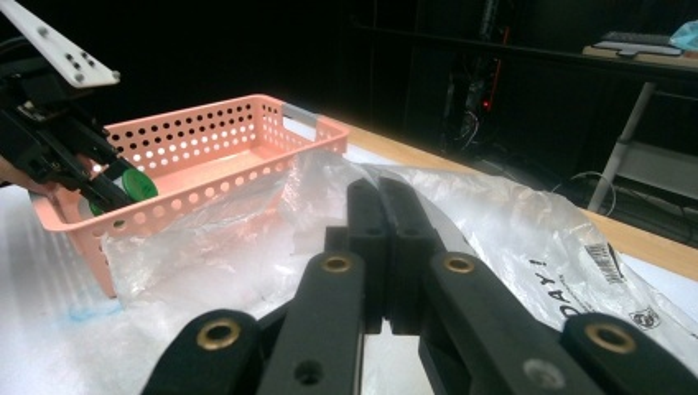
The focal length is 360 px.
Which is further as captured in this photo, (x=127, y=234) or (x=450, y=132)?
(x=450, y=132)

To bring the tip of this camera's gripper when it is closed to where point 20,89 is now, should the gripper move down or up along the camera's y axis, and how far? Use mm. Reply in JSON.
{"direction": "up", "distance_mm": 86}

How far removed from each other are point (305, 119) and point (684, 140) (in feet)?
4.747

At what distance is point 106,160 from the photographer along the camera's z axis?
0.334 meters

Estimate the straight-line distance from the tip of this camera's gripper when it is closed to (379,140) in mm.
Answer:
528

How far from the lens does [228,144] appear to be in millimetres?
531

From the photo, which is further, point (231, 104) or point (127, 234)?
point (231, 104)

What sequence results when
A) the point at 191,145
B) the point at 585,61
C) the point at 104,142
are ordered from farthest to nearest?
the point at 585,61 > the point at 191,145 > the point at 104,142

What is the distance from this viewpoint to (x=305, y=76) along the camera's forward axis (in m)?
1.342

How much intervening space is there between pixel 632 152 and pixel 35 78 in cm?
169.2

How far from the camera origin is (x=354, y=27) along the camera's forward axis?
1.339 meters

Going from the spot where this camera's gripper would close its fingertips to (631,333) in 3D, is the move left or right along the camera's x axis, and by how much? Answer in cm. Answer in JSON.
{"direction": "right", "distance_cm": 3.6}

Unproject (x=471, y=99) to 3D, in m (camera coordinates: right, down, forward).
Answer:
(0.636, -0.504, 1.844)

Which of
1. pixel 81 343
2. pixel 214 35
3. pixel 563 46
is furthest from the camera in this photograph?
pixel 563 46

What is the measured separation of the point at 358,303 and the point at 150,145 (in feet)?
1.571

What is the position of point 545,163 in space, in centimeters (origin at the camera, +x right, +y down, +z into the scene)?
(94.9, -16.1, 171.3)

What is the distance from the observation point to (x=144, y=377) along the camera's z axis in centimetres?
24.4

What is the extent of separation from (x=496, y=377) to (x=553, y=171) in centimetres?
190.3

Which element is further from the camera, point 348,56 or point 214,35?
point 348,56

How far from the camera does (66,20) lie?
76.9 cm

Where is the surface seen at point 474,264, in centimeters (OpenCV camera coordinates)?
(2.6, 1.4, 7.3)

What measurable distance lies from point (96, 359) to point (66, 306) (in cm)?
7.2

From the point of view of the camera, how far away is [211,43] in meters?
1.038

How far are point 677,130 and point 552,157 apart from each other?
1.573 feet

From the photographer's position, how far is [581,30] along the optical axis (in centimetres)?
156.3

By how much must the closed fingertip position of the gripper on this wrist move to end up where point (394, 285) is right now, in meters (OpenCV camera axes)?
(0.002, 0.014, -0.030)

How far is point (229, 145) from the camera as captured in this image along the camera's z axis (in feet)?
1.754
